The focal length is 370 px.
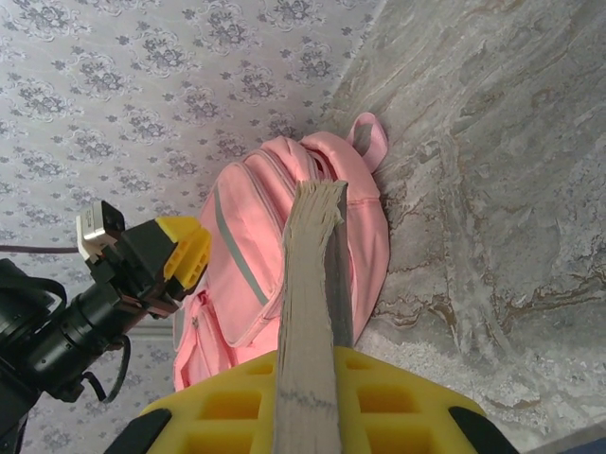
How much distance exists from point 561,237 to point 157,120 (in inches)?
20.13

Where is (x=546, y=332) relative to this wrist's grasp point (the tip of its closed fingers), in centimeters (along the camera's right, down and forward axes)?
(15.7, 3.3, 14.5)

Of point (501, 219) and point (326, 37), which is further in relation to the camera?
point (326, 37)

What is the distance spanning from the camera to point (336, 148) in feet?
1.306

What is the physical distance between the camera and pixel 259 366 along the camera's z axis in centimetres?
8.1

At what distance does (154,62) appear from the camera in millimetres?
475

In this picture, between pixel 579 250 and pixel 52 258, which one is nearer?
pixel 579 250

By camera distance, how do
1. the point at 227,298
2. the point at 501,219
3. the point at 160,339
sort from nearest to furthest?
the point at 501,219, the point at 227,298, the point at 160,339

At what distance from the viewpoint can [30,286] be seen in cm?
33.3

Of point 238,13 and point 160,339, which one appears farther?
point 160,339

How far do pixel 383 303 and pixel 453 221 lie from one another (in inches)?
4.44

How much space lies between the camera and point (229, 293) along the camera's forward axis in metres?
0.426

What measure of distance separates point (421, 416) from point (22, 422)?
14.66 inches

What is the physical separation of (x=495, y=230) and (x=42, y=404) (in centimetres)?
93.0

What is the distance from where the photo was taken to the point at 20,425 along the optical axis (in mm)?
302

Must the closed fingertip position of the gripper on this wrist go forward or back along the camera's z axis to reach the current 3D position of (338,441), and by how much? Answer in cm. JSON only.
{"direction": "back", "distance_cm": 3.6}

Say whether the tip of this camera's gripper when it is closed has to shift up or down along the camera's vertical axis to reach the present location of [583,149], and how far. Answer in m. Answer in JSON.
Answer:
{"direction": "up", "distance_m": 0.085}

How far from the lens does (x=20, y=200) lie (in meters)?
0.591

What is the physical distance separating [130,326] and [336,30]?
0.439 metres

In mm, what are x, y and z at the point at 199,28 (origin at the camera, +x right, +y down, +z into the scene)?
(-130, -247, 456)

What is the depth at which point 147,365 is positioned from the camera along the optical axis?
906mm

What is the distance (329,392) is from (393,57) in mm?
434

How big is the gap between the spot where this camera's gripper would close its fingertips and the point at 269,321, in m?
0.300

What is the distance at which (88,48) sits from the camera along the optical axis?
0.447 meters

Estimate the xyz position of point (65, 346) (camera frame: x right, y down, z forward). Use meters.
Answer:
(-0.210, 0.105, 0.322)

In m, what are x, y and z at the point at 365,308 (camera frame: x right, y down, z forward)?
(0.062, 0.082, 0.374)

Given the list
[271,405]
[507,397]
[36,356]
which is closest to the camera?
[271,405]
